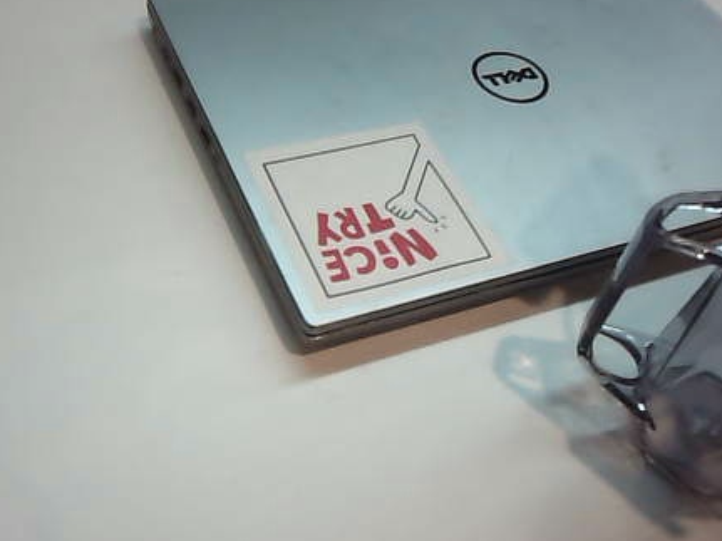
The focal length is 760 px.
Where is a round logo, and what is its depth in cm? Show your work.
Pixel: (510, 76)
Edges: (472, 64), (547, 89)
Size in pixels = √((547 − 472)² + (89 − 64)²) = 79 px
Physical size ≈ 4.0 cm
Depth = focal length × physical size ÷ size in pixels = 760 × 4.0 ÷ 79 = 38.5 cm
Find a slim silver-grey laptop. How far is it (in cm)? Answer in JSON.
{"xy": [439, 133], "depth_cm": 36.3}
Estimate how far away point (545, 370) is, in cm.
31.5
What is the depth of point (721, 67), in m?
0.423
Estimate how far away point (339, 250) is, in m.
0.314
